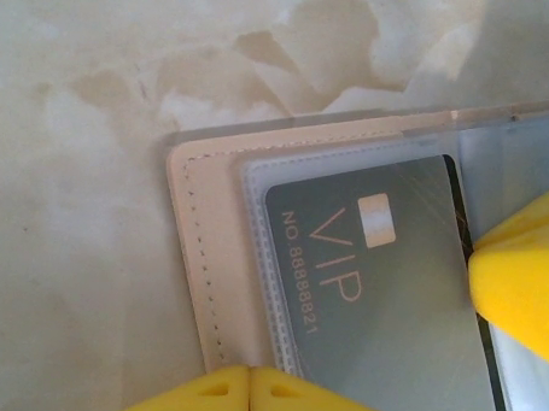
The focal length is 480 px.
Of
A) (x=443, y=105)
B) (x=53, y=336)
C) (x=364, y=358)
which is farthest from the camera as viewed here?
(x=443, y=105)

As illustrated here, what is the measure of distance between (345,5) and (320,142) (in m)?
0.036

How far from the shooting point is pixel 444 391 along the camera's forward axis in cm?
11.4

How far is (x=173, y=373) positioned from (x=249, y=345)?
0.052 ft

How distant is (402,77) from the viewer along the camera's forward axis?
0.124m

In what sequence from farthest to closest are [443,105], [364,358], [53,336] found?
1. [443,105]
2. [364,358]
3. [53,336]

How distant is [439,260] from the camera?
0.118 metres

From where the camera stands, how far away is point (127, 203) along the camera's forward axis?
89 millimetres

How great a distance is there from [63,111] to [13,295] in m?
0.034

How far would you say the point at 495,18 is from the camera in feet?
0.470

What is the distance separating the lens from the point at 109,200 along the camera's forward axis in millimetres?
88

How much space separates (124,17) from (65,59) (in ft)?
0.049

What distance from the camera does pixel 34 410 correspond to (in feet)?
0.257

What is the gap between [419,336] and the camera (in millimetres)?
112

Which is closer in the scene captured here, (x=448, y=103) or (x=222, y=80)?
(x=222, y=80)

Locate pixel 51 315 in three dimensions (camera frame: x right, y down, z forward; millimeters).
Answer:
(-40, 19, 81)

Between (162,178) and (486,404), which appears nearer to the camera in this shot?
(162,178)

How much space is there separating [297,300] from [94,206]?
0.045 m

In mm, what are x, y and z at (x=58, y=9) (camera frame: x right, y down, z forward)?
(-40, -37, 87)

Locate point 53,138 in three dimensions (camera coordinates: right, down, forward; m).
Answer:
(-0.040, -0.012, 0.084)

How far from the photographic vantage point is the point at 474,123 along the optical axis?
13.4cm

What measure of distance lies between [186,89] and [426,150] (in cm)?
6.3

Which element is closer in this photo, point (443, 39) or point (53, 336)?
point (53, 336)
